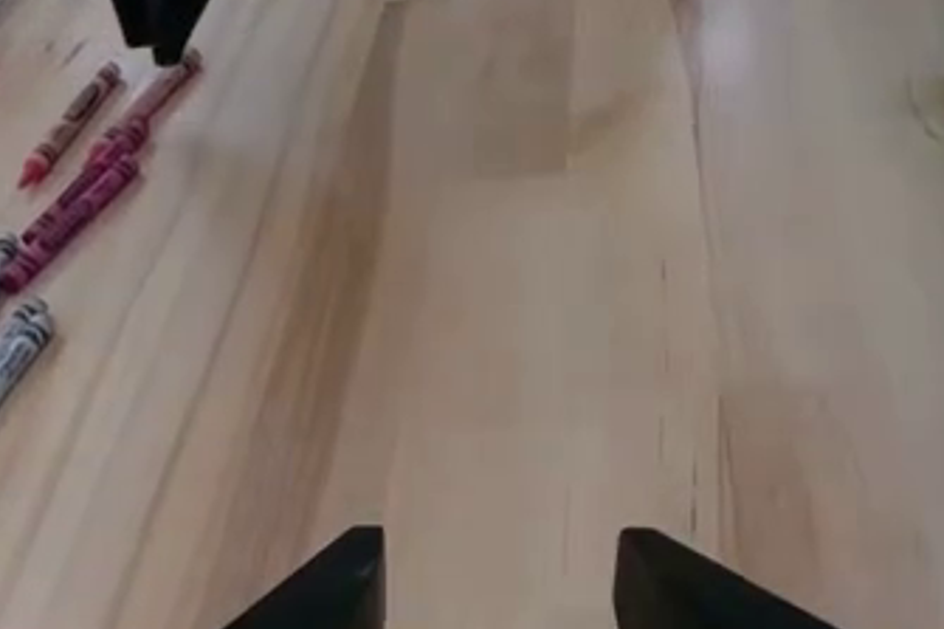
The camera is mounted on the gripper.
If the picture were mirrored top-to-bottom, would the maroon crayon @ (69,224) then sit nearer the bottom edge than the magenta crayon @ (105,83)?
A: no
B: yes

A: no

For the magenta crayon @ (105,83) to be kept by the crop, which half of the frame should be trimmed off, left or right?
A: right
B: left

A: right

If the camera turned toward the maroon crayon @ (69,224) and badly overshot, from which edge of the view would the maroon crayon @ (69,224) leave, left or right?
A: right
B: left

A: right

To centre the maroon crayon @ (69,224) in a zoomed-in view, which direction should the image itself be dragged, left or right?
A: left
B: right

B: right

